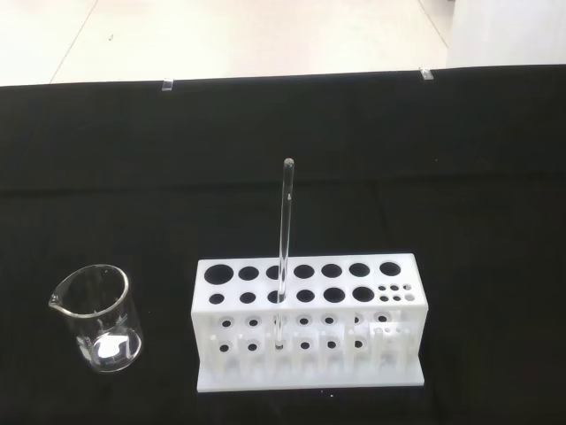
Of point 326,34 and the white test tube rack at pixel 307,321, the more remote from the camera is point 326,34.
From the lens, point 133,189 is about 80.7 centimetres away.
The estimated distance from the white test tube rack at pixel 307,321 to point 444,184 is 38.3 centimetres.
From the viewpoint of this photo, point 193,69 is 222.8 centimetres away.
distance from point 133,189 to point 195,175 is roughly 9.5 centimetres
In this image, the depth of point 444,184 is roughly 80.6 centimetres.
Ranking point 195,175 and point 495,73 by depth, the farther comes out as point 495,73.
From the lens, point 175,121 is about 95.1 centimetres away.
